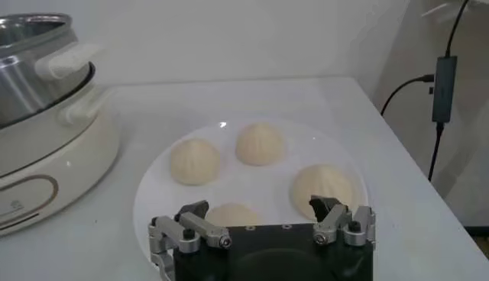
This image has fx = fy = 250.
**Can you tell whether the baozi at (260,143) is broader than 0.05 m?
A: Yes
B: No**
A

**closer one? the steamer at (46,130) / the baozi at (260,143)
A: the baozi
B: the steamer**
B

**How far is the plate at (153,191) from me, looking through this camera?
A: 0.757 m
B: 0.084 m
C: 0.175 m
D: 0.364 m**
D

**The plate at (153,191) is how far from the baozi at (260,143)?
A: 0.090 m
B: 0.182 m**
B

